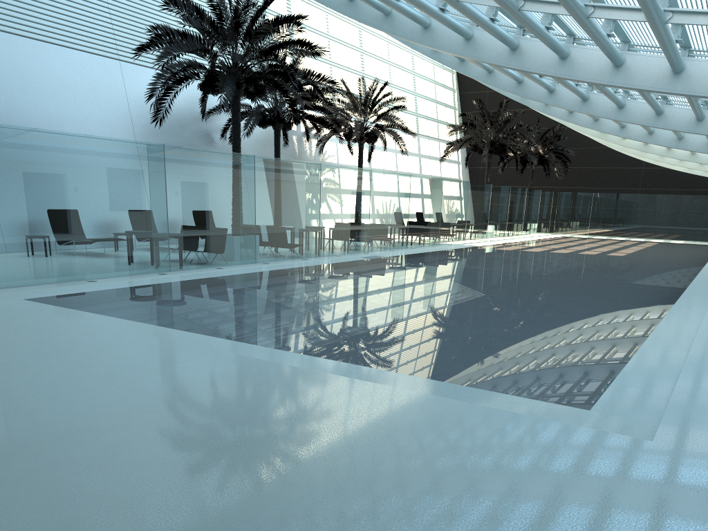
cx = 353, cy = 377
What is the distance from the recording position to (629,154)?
122 feet

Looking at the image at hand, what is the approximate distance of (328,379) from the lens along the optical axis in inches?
226

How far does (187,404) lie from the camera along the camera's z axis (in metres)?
4.91

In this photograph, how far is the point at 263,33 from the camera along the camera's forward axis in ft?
47.5

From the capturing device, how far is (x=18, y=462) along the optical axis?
12.4ft

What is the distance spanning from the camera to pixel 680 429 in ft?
15.6

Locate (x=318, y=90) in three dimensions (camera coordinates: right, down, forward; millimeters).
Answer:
(-933, -7535, 15801)

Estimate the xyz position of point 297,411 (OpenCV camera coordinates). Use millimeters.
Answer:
(-452, 273, 4838)

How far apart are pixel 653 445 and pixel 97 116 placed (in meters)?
19.2

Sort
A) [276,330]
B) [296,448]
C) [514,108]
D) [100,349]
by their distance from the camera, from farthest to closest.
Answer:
[514,108], [276,330], [100,349], [296,448]

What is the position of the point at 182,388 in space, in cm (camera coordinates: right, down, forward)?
(-151, 10, 530)

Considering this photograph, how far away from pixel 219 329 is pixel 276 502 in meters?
4.93

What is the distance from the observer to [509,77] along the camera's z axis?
1620cm

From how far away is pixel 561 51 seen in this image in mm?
10383

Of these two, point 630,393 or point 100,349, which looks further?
point 100,349

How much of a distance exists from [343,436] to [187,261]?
34.3 ft

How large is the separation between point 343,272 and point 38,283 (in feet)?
22.3

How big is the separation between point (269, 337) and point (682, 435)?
473cm

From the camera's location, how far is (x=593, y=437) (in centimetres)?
451

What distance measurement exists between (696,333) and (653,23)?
13.5 ft

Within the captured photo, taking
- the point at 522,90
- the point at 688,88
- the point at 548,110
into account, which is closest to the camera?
the point at 688,88

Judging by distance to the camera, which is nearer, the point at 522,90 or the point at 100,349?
the point at 100,349

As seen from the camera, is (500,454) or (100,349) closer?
(500,454)
